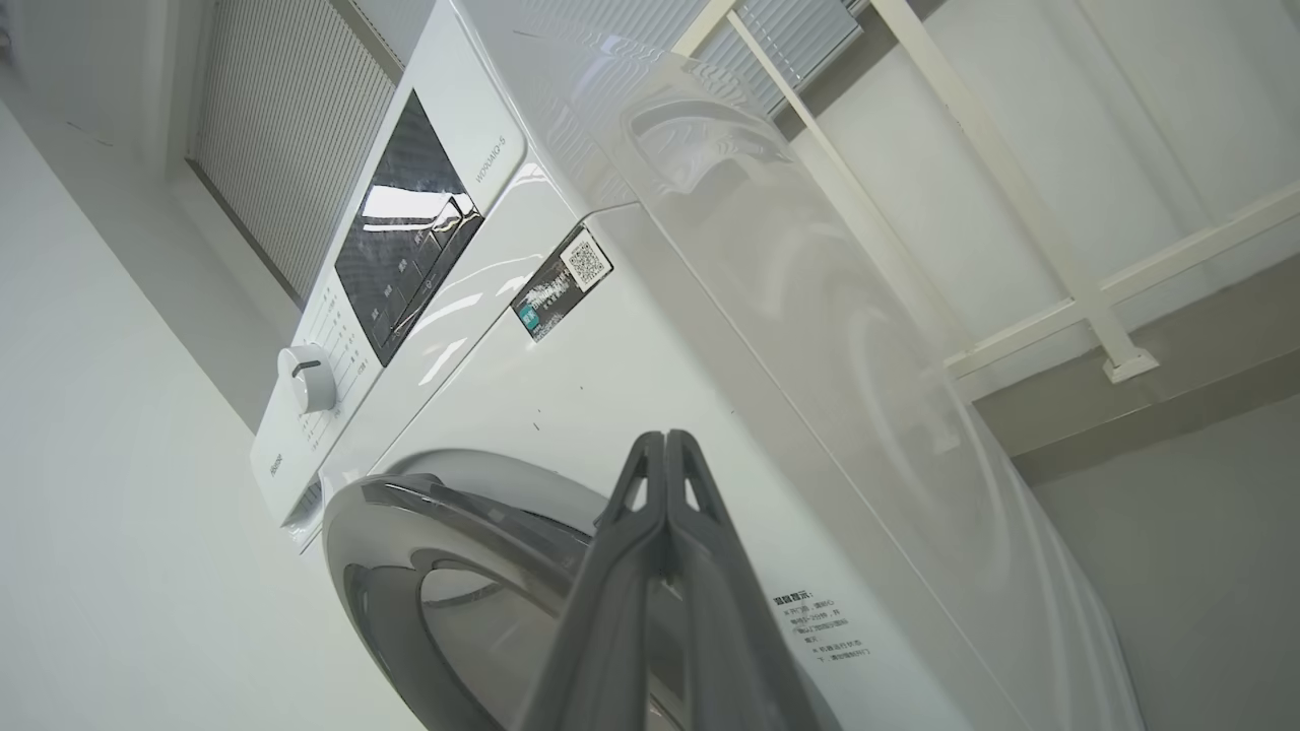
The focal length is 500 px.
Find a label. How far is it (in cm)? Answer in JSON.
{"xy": [575, 267], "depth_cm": 21.6}
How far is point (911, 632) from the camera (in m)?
0.21
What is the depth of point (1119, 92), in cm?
67.4
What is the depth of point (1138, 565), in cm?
59.9
